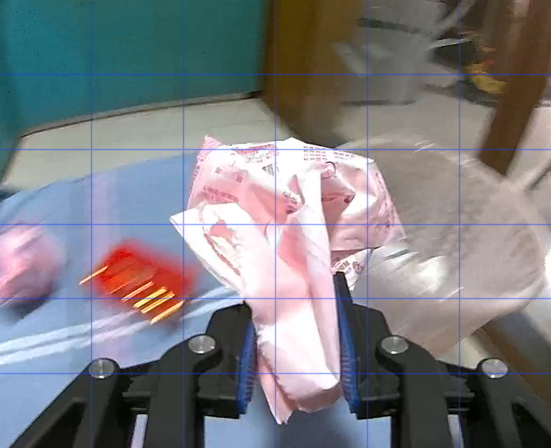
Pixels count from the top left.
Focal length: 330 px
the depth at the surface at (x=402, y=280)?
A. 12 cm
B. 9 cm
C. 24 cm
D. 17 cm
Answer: C. 24 cm
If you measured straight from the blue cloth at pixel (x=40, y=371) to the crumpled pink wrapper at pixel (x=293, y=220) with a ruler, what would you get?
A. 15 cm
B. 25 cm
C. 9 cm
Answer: B. 25 cm
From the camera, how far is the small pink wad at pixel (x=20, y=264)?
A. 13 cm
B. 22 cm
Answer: B. 22 cm
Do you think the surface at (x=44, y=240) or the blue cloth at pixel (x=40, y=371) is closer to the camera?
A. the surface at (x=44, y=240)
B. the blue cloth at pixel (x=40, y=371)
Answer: B. the blue cloth at pixel (x=40, y=371)
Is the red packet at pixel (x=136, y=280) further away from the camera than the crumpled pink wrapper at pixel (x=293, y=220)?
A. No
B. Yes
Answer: B. Yes
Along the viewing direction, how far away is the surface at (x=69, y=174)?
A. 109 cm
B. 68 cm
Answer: A. 109 cm
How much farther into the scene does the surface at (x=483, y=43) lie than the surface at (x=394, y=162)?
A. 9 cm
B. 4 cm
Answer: A. 9 cm
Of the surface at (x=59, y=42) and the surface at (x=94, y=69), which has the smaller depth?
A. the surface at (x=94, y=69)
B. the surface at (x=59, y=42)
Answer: B. the surface at (x=59, y=42)
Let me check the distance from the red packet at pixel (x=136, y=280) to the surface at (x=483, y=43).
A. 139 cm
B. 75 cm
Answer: B. 75 cm
